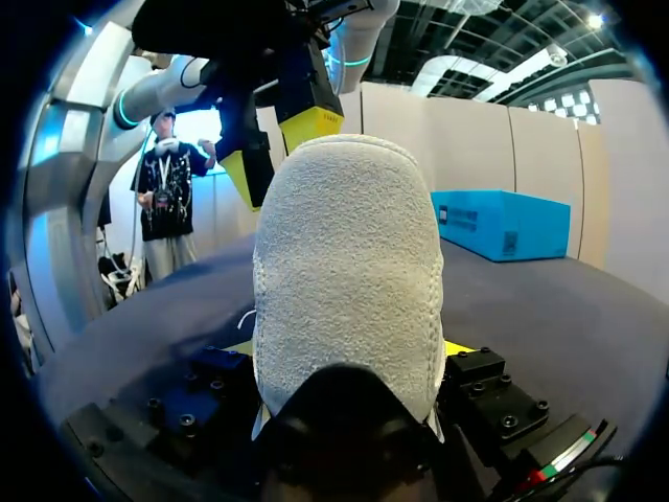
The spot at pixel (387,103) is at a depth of 1.44 meters.
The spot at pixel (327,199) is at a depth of 0.07 meters.
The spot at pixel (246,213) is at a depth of 1.79 meters.
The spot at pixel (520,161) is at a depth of 1.40 meters.
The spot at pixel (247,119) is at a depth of 0.10 meters.
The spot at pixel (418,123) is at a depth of 1.54 meters.
